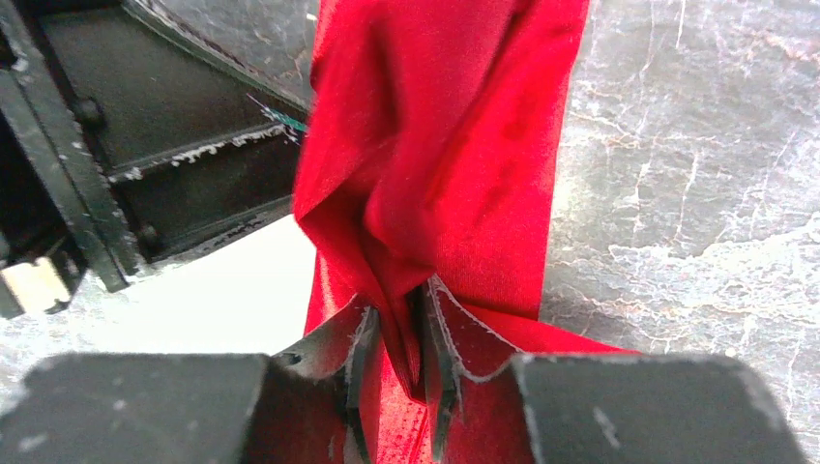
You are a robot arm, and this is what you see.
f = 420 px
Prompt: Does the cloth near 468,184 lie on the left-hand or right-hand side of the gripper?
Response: right

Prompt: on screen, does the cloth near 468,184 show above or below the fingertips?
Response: above

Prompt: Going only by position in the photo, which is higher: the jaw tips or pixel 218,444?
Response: the jaw tips

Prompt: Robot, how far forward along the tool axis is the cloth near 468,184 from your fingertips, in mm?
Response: 22

